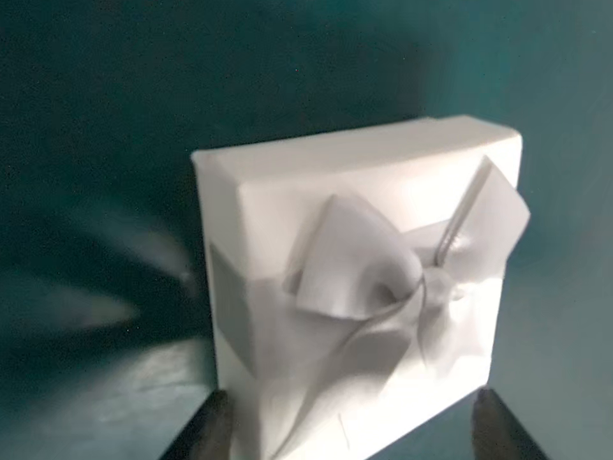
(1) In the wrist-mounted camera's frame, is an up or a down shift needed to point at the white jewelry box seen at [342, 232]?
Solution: Up.
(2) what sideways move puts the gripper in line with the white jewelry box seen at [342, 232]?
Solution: Left by 0.002m.
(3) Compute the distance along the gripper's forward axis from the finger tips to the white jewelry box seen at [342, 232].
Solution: 0.011m.
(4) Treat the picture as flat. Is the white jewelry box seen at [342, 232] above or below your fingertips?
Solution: Above.
